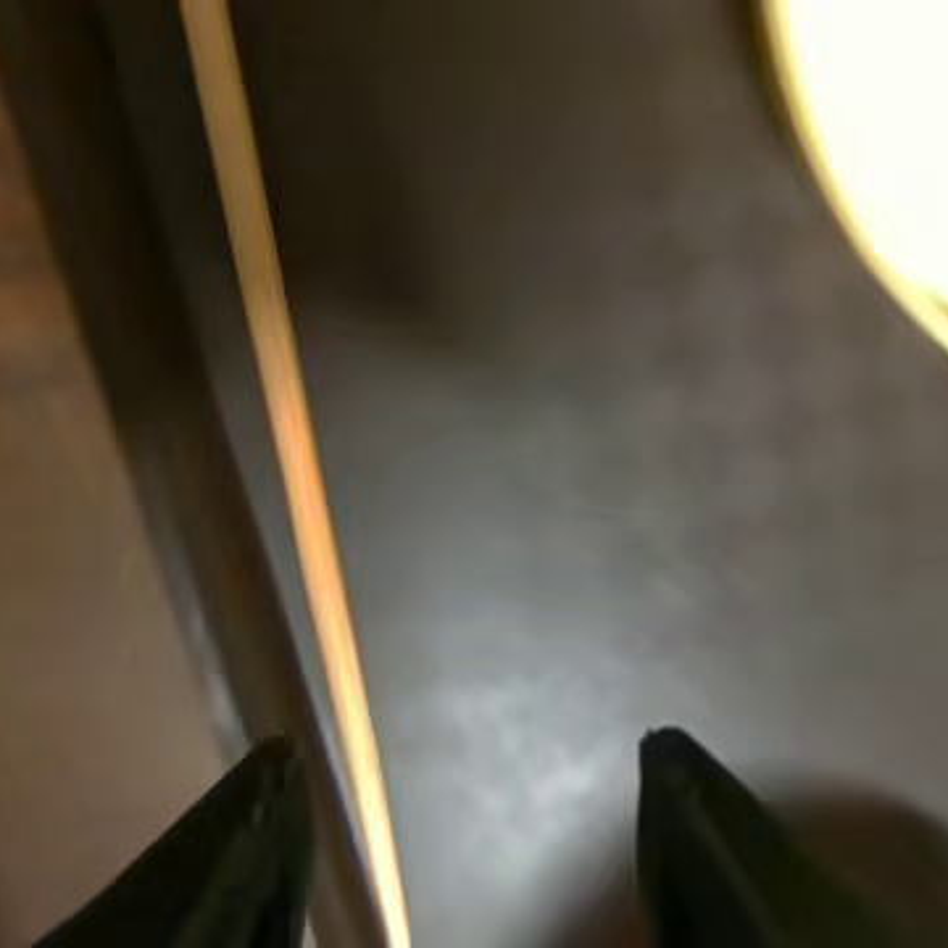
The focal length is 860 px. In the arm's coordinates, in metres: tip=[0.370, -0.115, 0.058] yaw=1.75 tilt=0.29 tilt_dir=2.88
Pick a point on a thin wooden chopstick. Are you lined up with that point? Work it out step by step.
Thin wooden chopstick: pixel (222, 90)
Going straight down, the gripper lands at: (411, 592)
Gap right in the picture ≈ -0.031 m
Gap up in the picture ≈ 0.084 m
Picture right, in the arm's axes = (cos(yaw), sin(yaw)) = (cos(1.75), sin(1.75)) = (-0.178, 0.984)
Picture up, in the arm's axes = (-sin(yaw), cos(yaw)) = (-0.984, -0.178)
Move = gap right * picture right + gap up * picture up = -0.031 * (-0.178, 0.984) + 0.084 * (-0.984, -0.178) = (-0.077, -0.045) m
New position = tip + move = (0.370, -0.115) + (-0.077, -0.045) = (0.293, -0.160) m
Distance to move = sqrt((-0.077)^2 + (-0.045)^2) = 0.089 m
Lined up (within 0.02 m)? 0.089 >= 0.02, so no
